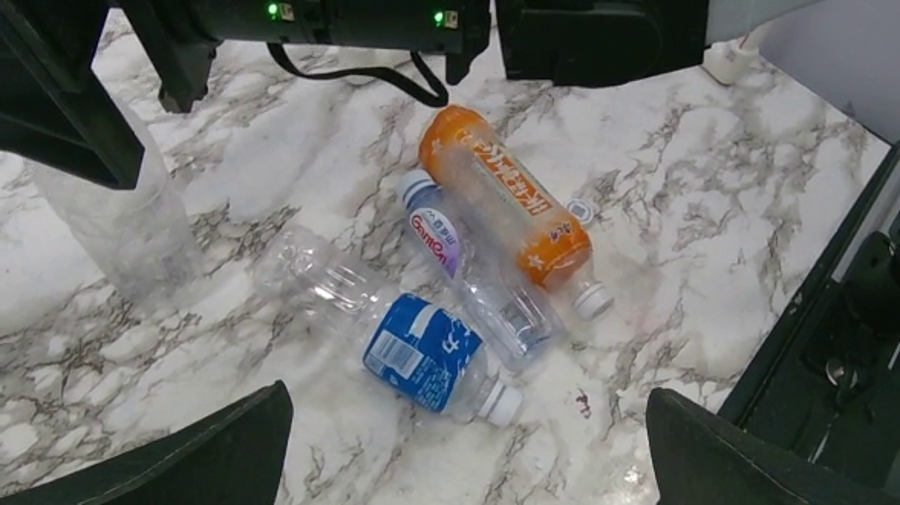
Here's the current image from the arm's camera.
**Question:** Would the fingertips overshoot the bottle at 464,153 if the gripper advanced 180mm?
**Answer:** no

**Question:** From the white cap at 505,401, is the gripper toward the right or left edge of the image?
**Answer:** left

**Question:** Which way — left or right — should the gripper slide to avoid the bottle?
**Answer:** right

